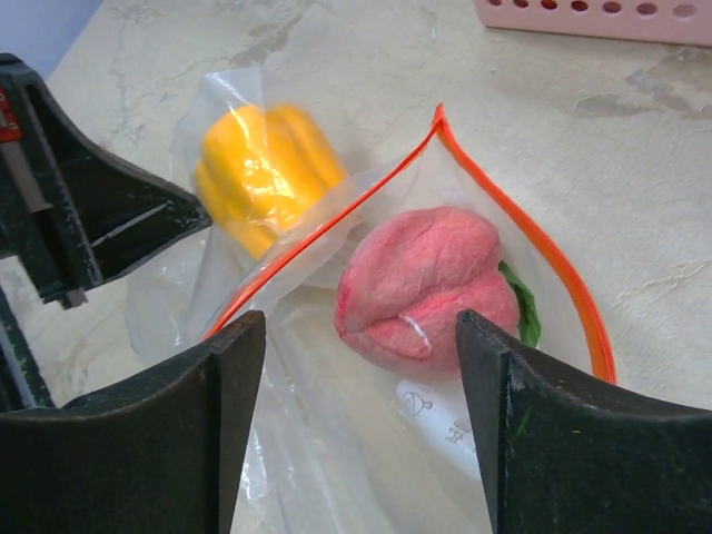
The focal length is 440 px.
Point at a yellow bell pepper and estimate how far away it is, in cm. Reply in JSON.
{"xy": [268, 166], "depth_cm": 20.7}
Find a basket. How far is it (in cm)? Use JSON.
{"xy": [659, 21], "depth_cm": 19.8}
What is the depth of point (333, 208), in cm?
20.7
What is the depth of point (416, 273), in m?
0.161
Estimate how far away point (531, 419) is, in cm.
8.5
